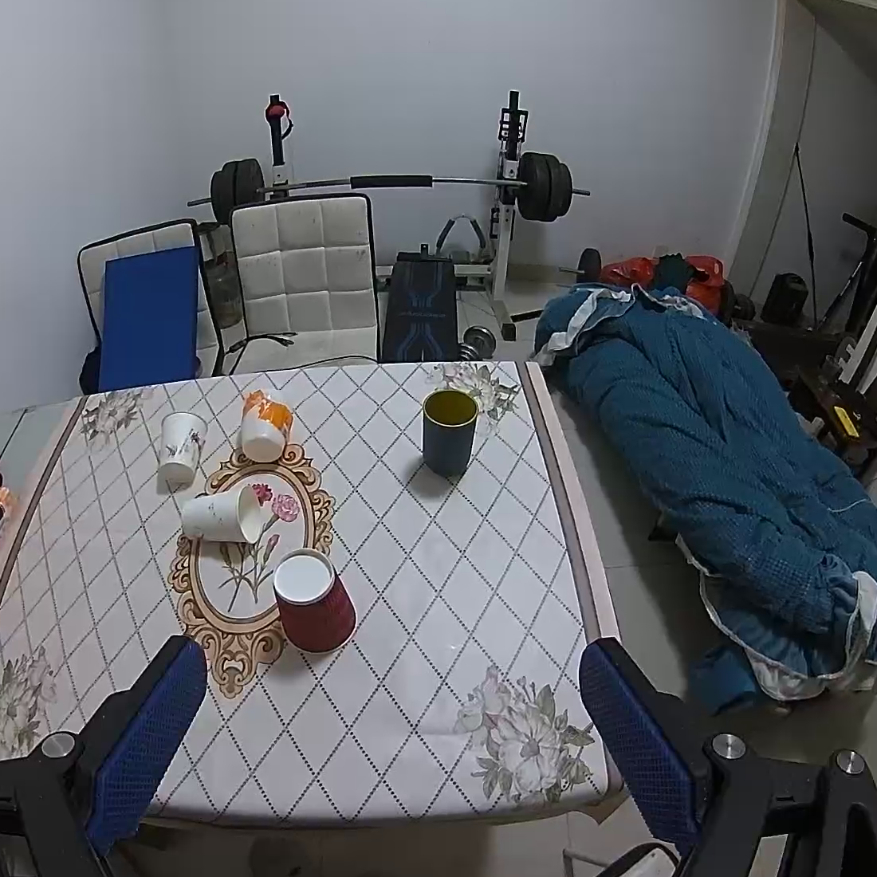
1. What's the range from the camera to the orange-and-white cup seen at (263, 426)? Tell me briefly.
The depth is 67.1 centimeters.
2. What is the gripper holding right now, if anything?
Nothing, its jaws are empty
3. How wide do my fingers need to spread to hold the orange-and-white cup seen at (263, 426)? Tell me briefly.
It measures about 7.3 centimeters.
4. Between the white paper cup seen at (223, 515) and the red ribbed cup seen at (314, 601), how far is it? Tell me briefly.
Close to 19.6 centimeters.
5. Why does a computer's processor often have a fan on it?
The fan carries heat away so the processor doesn't overheat.
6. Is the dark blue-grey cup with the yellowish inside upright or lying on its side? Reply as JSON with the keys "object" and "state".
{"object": "dark blue-grey cup", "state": "upright"}
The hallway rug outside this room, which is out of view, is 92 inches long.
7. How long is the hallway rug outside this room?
The hallway rug is 92 inches long.
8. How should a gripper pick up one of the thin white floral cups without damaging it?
Grip the sides gently to avoid crushing
